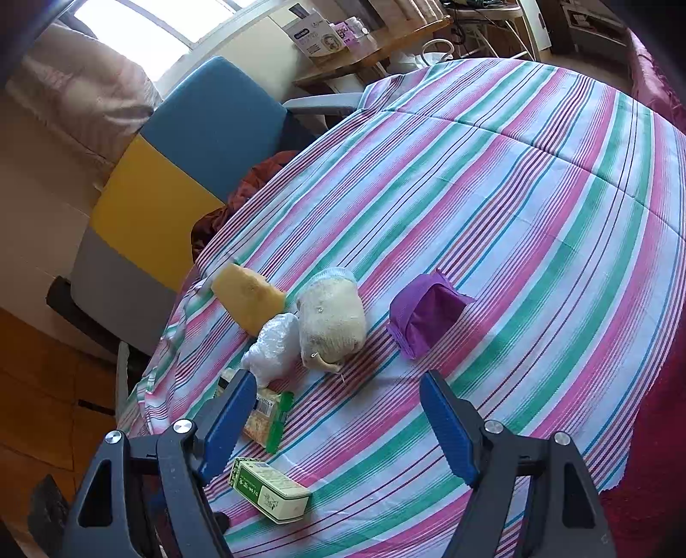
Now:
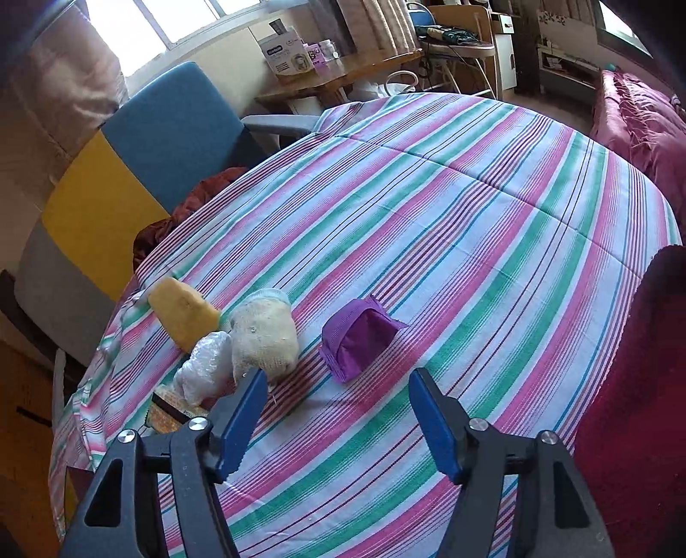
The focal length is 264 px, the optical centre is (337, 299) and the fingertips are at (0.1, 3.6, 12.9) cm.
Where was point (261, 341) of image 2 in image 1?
[328, 320]
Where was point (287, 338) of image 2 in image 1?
[354, 317]
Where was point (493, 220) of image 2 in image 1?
[551, 188]
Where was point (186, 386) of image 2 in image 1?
[253, 369]
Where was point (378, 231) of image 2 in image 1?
[439, 204]
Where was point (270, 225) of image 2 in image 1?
[329, 204]
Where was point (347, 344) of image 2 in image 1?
[415, 320]
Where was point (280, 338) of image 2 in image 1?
[347, 317]
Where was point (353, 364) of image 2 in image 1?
[421, 340]
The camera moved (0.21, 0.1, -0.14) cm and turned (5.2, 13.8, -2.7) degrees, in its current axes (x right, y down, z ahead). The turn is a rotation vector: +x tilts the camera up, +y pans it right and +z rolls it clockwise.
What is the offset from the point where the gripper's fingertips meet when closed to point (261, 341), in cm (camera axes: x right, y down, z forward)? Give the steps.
Match in image 1: (328, 320)
Lens distortion: small
Without the rotation = (328, 320) rotated by (-5.2, -13.8, 2.7) degrees = (260, 344)
Parallax in y = 344 - 341 = 3 px, too small to triangulate
Depth by eye: about 17.8 cm
Right of the camera: about -5.3 cm
Down from the camera: about 2.9 cm
Offset = (right, down, depth) - fingertips = (-5.3, 2.9, 17.8) - (0.1, 3.6, 12.9) = (-5.4, -0.7, 4.9) cm
If I closed now, would that point be between the fingertips? no
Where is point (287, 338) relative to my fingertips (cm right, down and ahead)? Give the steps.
Match in image 1: (354, 317)
Lens distortion: small
Without the rotation = (354, 317) rotated by (-5.2, -13.8, 2.7) degrees = (288, 341)
Parallax in y = 341 - 338 = 3 px, too small to triangulate
Depth by eye: about 18.6 cm
Right of the camera = (x - centre x) * depth / focal length = (287 - 337) * 18.6 / 264 = -3.5 cm
Down from the camera = (y - centre y) * depth / focal length = (338 - 299) * 18.6 / 264 = 2.7 cm
Offset = (right, down, depth) - fingertips = (-3.5, 2.7, 18.6) - (0.1, 3.6, 12.9) = (-3.6, -0.9, 5.7) cm
If I closed now, would that point be between the fingertips? no
